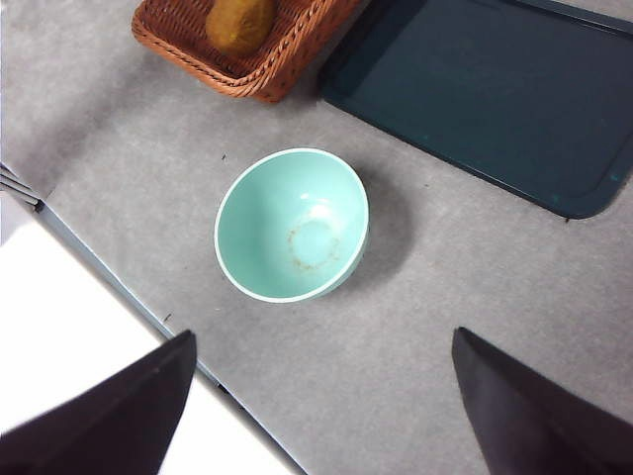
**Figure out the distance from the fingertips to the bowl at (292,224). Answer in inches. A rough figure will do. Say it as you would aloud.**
Ten inches

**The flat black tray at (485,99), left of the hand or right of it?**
Right

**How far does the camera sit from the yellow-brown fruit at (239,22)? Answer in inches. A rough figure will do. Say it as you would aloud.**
Seventeen inches

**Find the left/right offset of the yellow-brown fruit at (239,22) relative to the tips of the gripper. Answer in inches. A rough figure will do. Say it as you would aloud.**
Left by three inches

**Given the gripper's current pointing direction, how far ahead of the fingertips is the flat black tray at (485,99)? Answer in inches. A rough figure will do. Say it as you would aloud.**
Eleven inches

